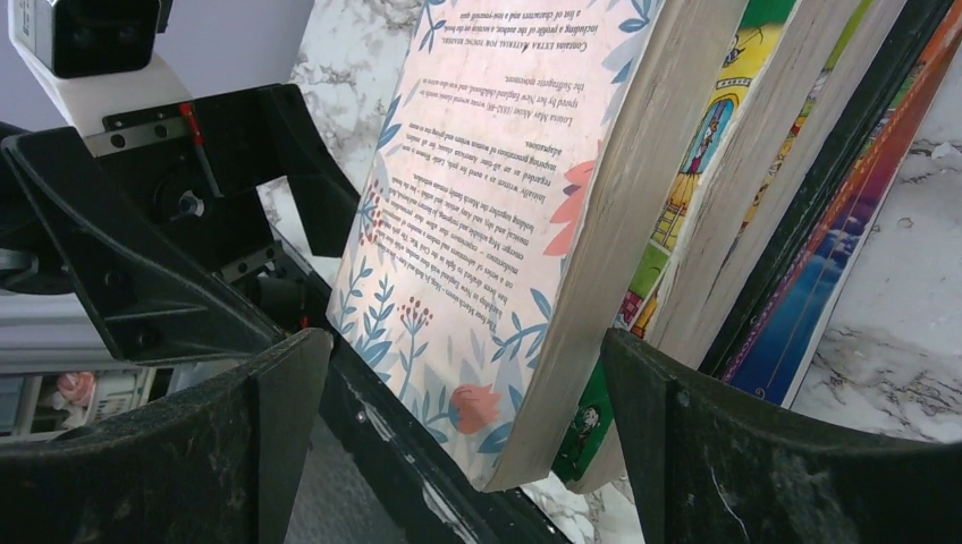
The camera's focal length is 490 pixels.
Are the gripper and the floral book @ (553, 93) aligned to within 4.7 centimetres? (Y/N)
N
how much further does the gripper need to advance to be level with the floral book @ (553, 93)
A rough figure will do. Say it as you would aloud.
Five centimetres
